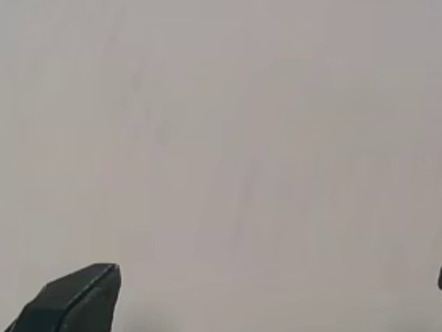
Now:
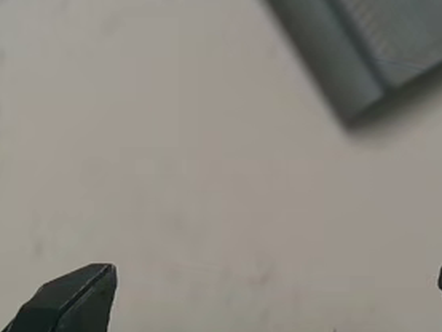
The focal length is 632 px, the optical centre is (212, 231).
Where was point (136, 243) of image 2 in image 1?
[371, 123]
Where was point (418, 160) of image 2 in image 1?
out of view
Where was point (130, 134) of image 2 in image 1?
[312, 27]
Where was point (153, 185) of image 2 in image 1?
[358, 66]
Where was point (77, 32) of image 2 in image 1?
out of view
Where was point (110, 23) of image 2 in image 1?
out of view
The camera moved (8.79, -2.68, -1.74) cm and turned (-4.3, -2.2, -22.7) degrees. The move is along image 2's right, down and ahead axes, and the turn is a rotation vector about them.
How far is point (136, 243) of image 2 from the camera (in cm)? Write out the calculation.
Same point in image 1: (371, 123)
Lens distortion: small
With the camera's turn undone = (371, 123) rotated by (4.3, 2.2, 22.7) degrees = (438, 150)
Disparity in x = 438 - 136 = 302 px
Pixels from centre = 438 - 212 = 226 px
Depth = (focal length * move right - pixels from centre * move ahead) / disparity = (632 * 8.79 - 226 * (-1.74)) / 302 = (5555.28 - (-393.24)) / 302 = 5948.52 / 302 = 19.7 cm
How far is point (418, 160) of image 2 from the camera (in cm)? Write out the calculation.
Same point in image 1: out of view, so can't triangulate
Estimated depth: about 22.8 cm
